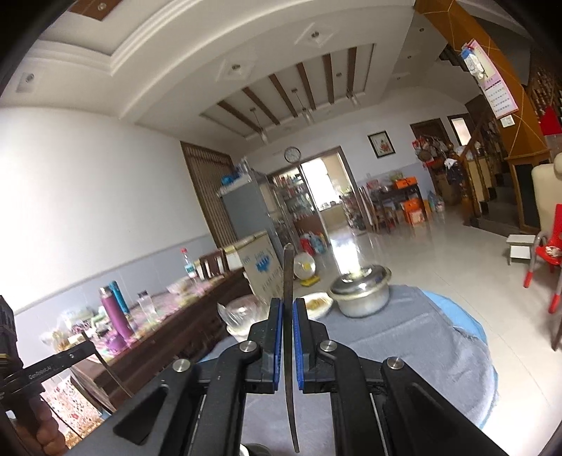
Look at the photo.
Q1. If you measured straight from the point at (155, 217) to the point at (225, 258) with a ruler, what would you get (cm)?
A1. 98.6 centimetres

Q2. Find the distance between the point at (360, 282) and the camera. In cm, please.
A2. 62.0 centimetres

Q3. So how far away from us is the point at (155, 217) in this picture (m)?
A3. 1.905 metres

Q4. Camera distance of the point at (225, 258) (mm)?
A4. 1617 millimetres

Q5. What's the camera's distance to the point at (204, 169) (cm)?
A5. 309.0 centimetres

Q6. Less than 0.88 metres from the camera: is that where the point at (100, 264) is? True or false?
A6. false

